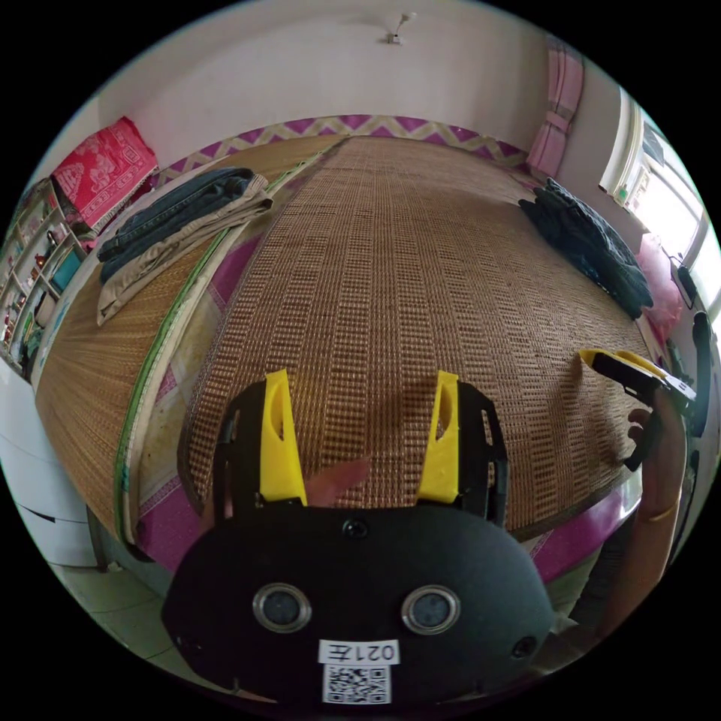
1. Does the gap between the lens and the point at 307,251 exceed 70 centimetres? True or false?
False
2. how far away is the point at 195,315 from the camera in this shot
Around 25.0 centimetres
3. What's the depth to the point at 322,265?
Around 27.4 centimetres
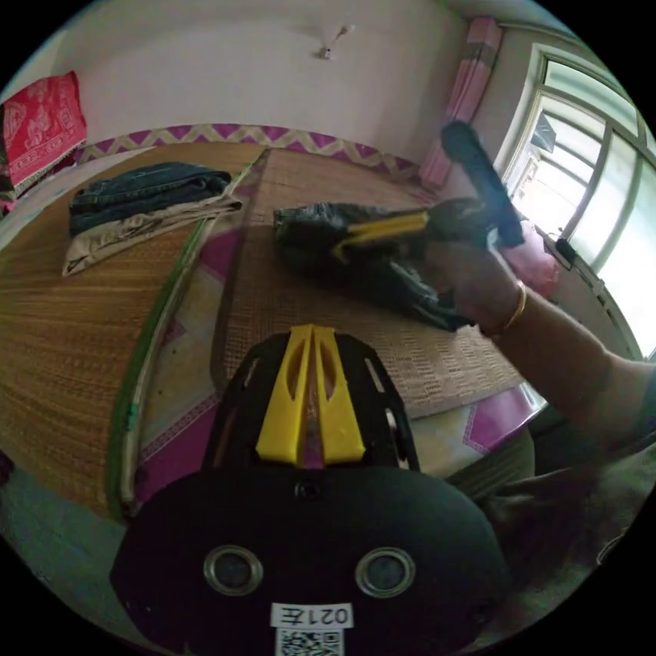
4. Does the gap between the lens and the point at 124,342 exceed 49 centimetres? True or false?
False
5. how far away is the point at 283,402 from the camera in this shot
Around 7.6 centimetres
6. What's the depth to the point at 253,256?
Around 39.1 centimetres
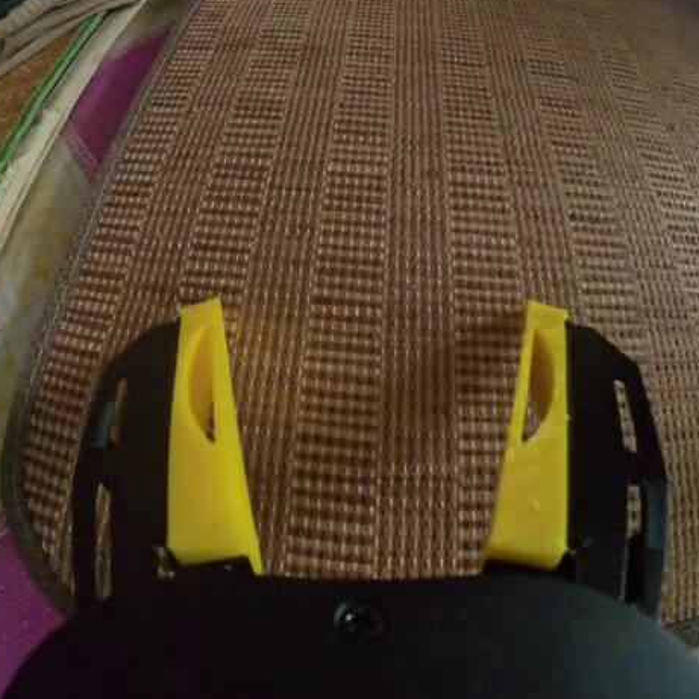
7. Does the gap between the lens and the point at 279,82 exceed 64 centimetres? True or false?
False
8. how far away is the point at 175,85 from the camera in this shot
Around 25.9 centimetres
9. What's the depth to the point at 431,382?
Around 19.1 centimetres
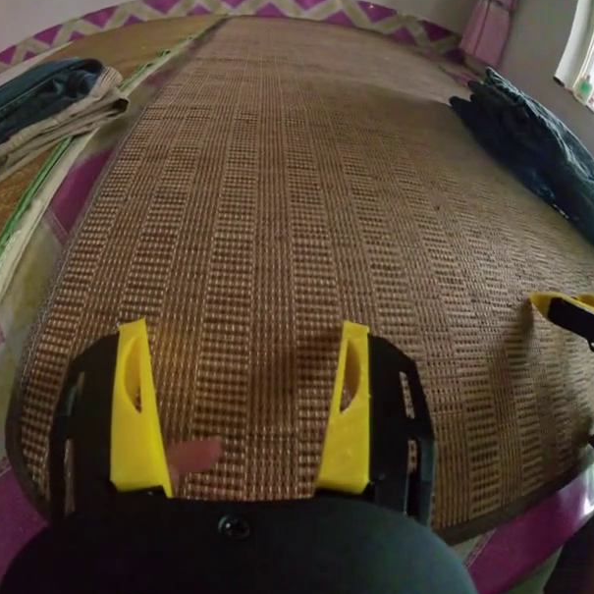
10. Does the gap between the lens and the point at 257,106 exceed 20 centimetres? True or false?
True
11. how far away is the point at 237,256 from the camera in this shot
Around 23.1 centimetres
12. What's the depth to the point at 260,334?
Around 20.0 centimetres
